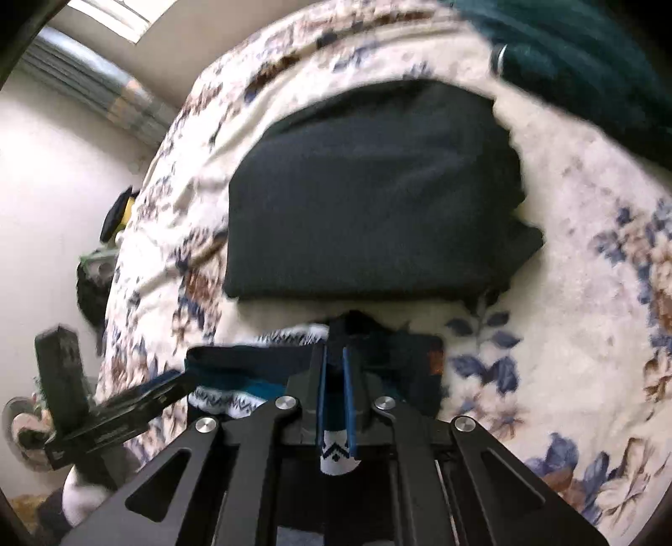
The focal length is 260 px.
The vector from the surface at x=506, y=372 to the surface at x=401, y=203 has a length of 16 centimeters.
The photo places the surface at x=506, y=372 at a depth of 16 centimeters.
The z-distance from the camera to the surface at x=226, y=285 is 24 centimeters.
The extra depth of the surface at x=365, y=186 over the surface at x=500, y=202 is 4 centimeters.
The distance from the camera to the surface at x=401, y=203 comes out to 18 centimeters.
